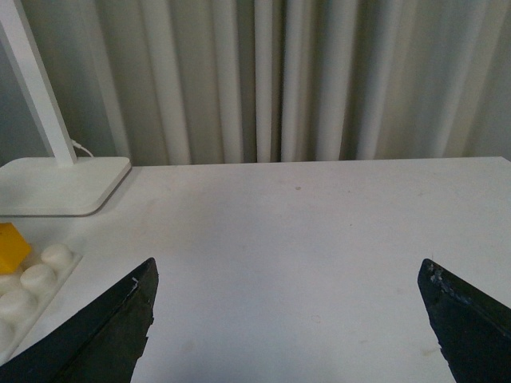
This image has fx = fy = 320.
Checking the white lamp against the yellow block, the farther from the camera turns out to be the white lamp.
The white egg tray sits 0.289 metres from the camera.
